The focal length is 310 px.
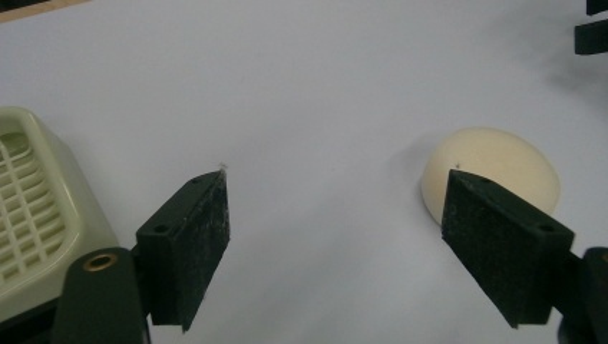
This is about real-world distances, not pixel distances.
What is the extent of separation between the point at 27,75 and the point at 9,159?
0.355 feet

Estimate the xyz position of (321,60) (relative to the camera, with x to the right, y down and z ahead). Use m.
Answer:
(0.015, -0.096, 0.269)

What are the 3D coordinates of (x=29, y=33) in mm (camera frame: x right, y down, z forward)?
(-245, -124, 276)

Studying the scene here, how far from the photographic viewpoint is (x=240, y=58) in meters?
0.267

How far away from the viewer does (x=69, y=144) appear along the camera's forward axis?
0.680ft

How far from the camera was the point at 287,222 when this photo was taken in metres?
0.178

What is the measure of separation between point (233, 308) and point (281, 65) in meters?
0.194

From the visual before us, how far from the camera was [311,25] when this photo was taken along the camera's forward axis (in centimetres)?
30.1

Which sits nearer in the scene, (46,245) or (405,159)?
(46,245)

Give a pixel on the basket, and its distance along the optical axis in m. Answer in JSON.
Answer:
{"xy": [35, 208], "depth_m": 0.162}

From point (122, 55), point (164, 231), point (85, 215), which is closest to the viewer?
point (164, 231)

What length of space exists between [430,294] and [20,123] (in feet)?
0.800

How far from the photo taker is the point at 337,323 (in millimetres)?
149

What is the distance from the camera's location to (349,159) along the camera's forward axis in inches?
8.13

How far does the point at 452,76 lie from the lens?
26.3 cm

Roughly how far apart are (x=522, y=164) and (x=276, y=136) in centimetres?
14.7

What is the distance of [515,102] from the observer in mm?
248

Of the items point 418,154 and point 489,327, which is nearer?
point 489,327
